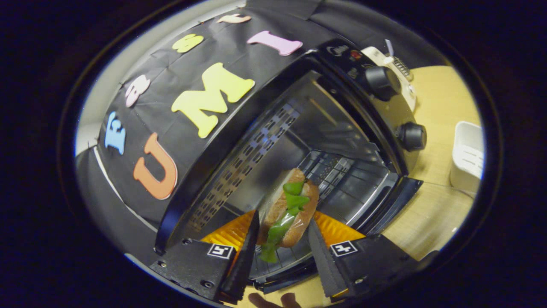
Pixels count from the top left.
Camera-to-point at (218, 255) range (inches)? 1.9
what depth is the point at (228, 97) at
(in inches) 20.5
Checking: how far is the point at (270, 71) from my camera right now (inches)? 20.1
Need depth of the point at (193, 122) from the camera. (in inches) 21.3
